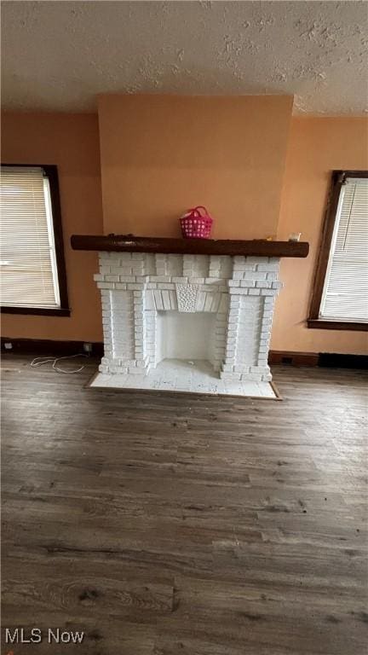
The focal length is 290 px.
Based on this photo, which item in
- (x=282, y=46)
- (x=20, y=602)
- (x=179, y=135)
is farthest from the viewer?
(x=179, y=135)

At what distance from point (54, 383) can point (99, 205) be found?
5.62 feet

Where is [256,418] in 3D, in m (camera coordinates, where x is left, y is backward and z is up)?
(-0.54, -2.15, -0.68)

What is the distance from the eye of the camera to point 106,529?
130 cm

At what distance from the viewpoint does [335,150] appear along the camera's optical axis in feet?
8.44

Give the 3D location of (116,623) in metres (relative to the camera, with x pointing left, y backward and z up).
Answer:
(0.23, -0.99, -1.02)

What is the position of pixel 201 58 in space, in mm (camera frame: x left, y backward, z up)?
(-105, -1727, 1612)

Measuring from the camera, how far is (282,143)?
2.23 m

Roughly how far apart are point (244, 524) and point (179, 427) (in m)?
0.77

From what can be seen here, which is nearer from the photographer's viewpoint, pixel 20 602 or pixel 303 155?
pixel 20 602

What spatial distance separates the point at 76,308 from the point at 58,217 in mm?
909

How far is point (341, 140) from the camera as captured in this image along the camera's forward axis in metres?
2.54

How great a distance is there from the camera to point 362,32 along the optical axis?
1492 millimetres

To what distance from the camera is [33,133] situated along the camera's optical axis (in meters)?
2.67

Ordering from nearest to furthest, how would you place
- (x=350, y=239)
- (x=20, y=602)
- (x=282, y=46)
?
1. (x=20, y=602)
2. (x=282, y=46)
3. (x=350, y=239)

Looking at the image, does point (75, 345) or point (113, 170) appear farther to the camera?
point (75, 345)

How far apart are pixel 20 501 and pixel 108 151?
2470mm

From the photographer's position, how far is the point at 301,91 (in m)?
2.08

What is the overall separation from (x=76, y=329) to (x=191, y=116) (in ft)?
7.38

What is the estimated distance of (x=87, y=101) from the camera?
92.2 inches

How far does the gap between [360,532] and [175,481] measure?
91cm

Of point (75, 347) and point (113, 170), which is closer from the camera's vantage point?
point (113, 170)

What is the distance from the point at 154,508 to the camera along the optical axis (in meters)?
1.41
